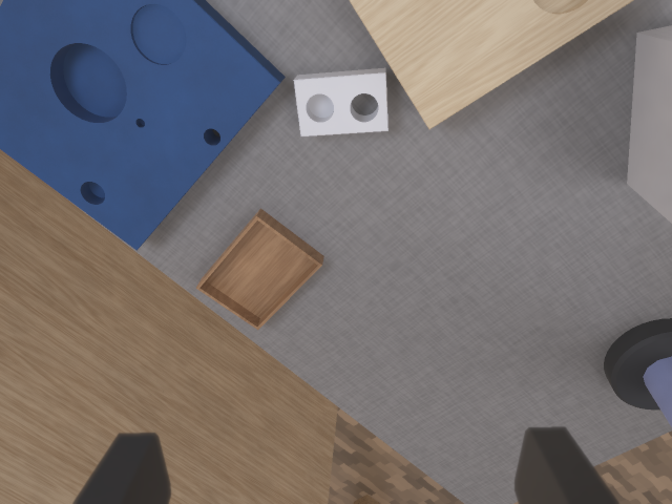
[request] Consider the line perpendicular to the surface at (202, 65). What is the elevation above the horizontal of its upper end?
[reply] ~90°
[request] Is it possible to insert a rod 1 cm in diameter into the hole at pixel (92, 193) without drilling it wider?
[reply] Yes
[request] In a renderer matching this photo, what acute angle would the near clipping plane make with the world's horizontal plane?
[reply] ~30°
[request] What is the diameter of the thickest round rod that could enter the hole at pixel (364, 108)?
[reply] ~2 cm
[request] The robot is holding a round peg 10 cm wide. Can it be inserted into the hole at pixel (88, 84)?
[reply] No
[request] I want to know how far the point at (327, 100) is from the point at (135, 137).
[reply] ~14 cm
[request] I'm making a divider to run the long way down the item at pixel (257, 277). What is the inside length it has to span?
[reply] ~9 cm
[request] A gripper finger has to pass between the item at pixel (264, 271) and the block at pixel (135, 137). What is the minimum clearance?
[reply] ~5 cm
